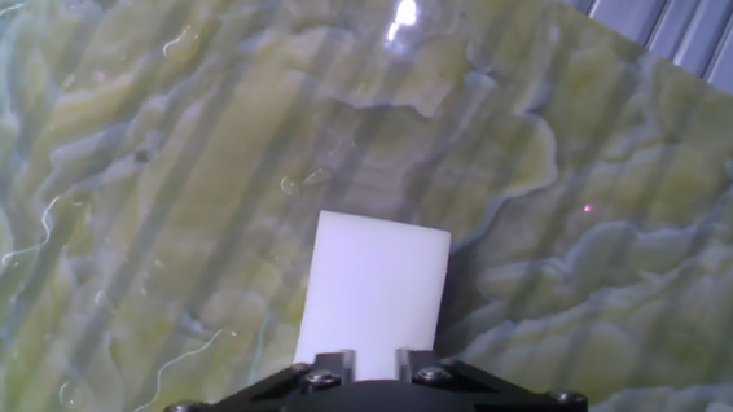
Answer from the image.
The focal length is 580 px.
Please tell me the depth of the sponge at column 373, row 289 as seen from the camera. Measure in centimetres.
Roughly 28.6 cm.
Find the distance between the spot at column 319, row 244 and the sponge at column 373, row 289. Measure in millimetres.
It comes to 35 mm.
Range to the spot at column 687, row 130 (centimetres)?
Maybe 32.1 cm.
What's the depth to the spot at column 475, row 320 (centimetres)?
Approximately 31.4 cm.
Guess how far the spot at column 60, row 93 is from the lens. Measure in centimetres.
That's 30.9 cm.
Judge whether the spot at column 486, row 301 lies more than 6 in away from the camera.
yes
